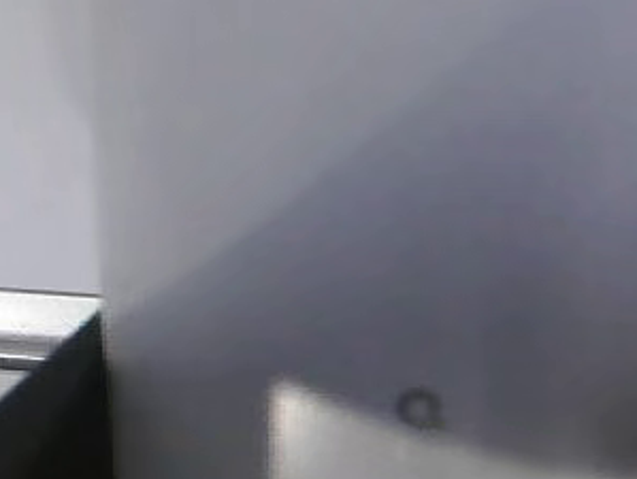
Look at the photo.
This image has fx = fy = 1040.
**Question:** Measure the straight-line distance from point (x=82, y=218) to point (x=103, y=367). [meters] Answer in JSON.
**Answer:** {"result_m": 0.149}

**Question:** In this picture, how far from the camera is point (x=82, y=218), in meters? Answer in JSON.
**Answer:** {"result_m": 0.248}

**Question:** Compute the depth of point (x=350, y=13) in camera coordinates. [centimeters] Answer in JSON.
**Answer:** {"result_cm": 9.2}

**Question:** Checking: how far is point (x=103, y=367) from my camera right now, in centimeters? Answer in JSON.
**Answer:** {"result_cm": 10.4}

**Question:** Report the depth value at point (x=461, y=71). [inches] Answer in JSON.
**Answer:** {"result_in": 3.6}

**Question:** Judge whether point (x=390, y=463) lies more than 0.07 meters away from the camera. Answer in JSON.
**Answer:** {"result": true}

